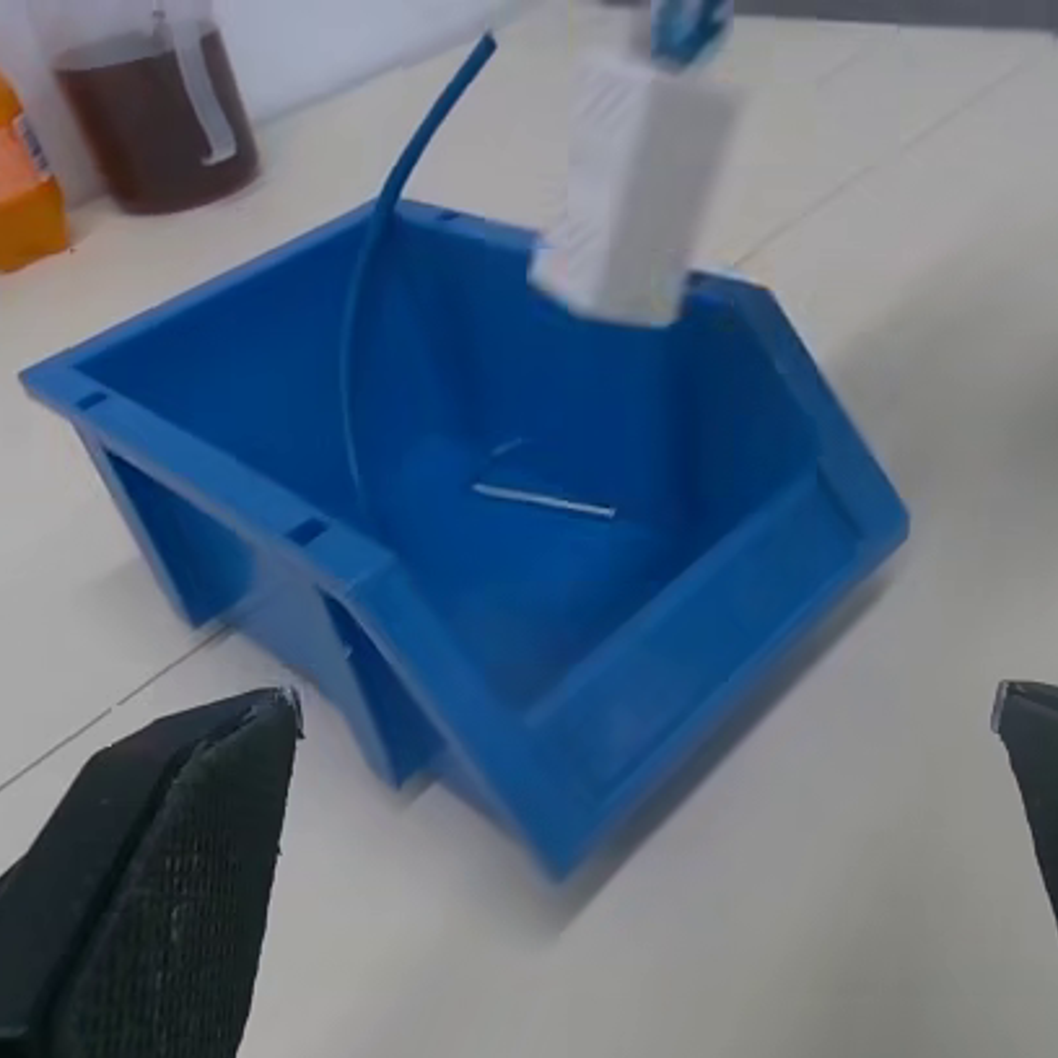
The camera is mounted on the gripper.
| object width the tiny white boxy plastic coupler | 2.5 cm. |
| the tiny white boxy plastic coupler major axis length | 4.1 cm. |
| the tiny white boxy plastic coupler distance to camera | 17.0 cm. |
